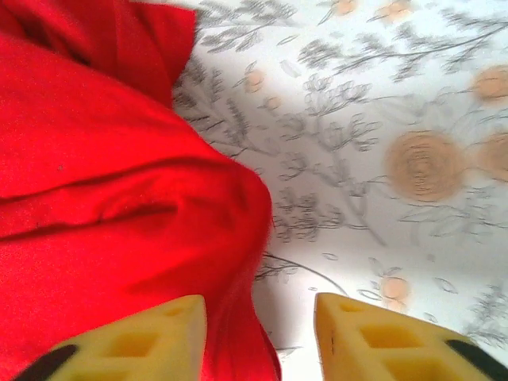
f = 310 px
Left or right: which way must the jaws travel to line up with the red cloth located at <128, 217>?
Left
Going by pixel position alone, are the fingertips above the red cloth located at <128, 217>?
No
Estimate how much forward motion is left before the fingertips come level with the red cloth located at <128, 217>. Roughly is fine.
3 in
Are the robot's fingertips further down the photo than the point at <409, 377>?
No
